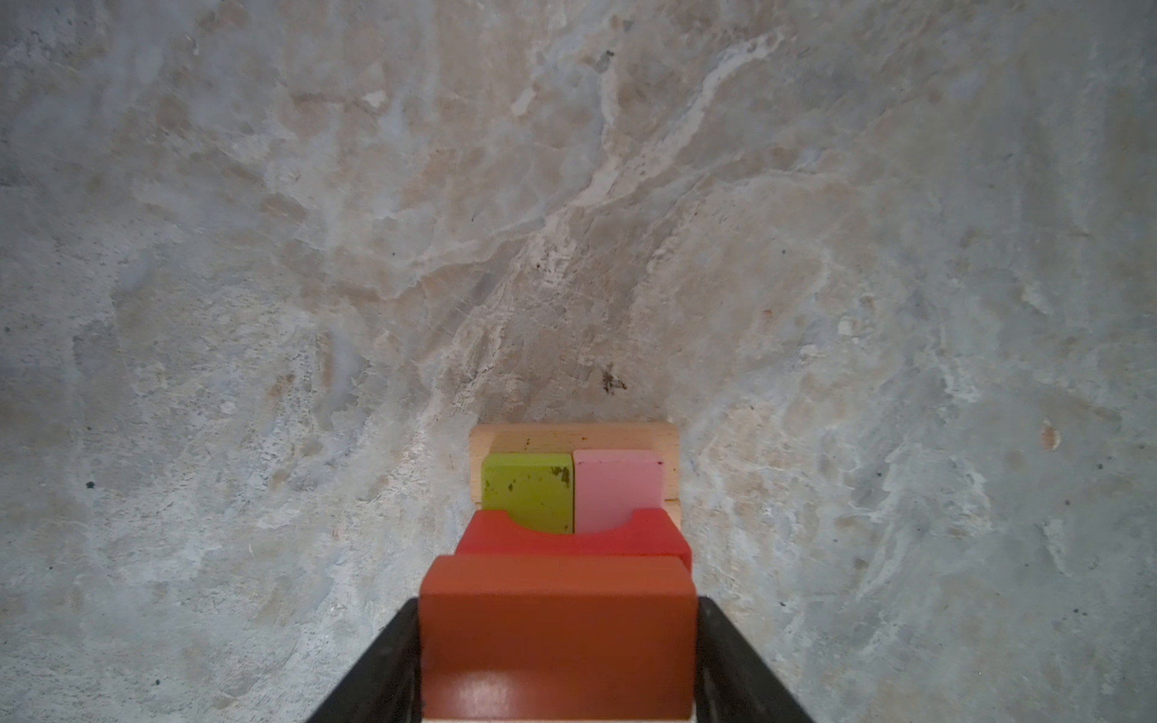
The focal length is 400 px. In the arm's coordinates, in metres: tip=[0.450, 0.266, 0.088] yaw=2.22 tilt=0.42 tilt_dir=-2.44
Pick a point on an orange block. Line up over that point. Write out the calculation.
Orange block: pixel (558, 619)
Where the gripper would land: (554, 621)
Offset right in the picture ≈ 0.001 m
Offset up in the picture ≈ 0.007 m
Picture right, in the arm's axes = (cos(yaw), sin(yaw)) = (cos(2.22), sin(2.22)) = (-0.605, 0.797)
Picture up, in the arm's axes = (-sin(yaw), cos(yaw)) = (-0.797, -0.605)
Move = offset right * picture right + offset up * picture up = 0.001 * (-0.605, 0.797) + 0.007 * (-0.797, -0.605) = (-0.006, -0.003) m
Goal = tip + move = (0.450, 0.266) + (-0.006, -0.003) = (0.444, 0.263) m
Length of the move = sqrt((-0.006)^2 + (-0.003)^2) = 0.007 m
Already lined up (within 0.02 m)? 0.007 < 0.02, so yes
